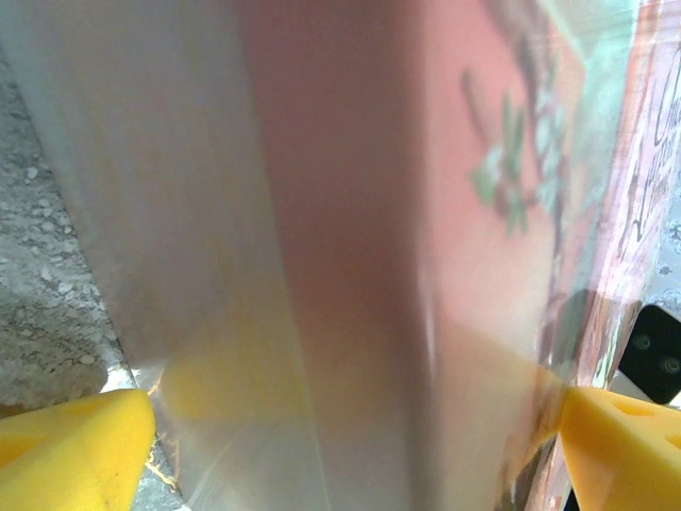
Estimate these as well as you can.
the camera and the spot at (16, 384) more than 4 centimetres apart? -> yes
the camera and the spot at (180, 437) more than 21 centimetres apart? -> no
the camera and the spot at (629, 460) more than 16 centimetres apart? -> no
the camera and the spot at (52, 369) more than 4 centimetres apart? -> yes
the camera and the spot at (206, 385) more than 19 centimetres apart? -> no
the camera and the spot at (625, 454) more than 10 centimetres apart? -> no
